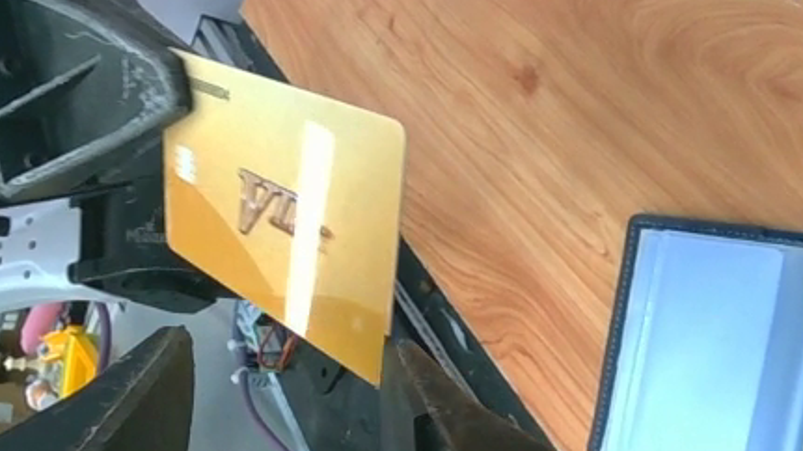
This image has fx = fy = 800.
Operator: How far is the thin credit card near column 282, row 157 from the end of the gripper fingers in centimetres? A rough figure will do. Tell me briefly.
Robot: 4 cm.
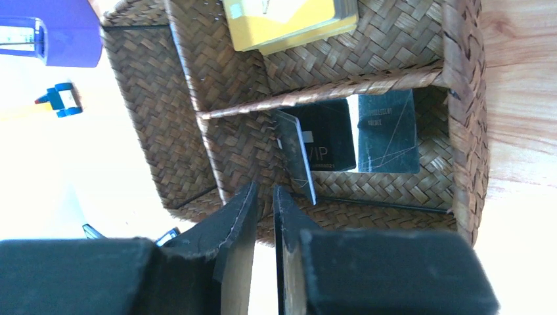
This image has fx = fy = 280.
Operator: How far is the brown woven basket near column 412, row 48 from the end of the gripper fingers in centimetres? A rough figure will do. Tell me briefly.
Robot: 12 cm.
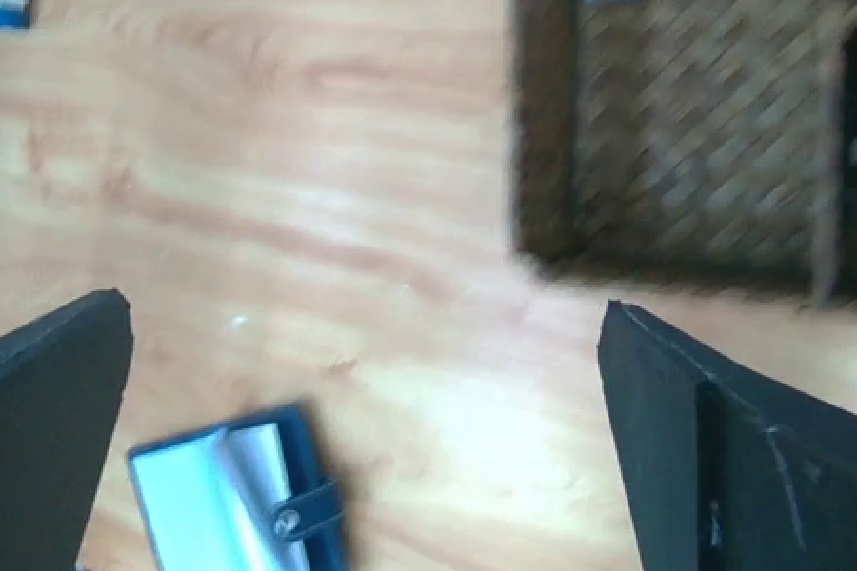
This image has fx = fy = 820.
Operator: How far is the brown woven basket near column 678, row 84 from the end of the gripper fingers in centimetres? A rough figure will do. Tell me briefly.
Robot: 25 cm.
